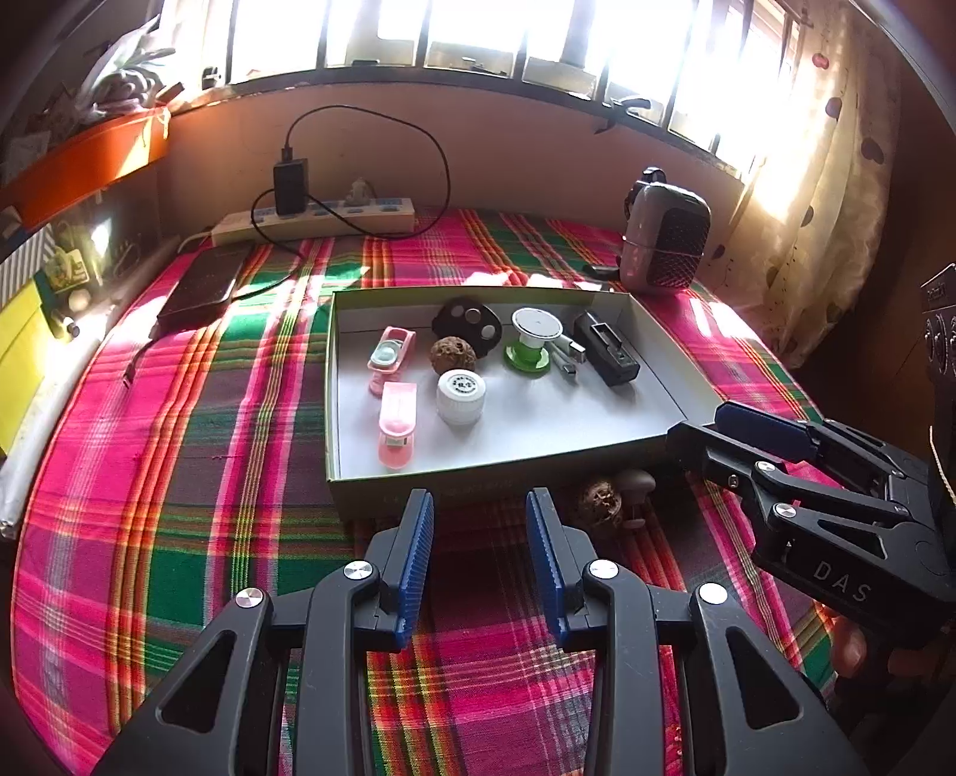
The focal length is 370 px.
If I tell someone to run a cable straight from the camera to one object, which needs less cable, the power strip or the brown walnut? the brown walnut
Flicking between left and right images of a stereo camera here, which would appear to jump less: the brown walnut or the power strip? the power strip
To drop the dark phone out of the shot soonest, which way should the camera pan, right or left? right
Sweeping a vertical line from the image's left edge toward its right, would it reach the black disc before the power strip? no
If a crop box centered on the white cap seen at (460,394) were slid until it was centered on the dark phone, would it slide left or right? left
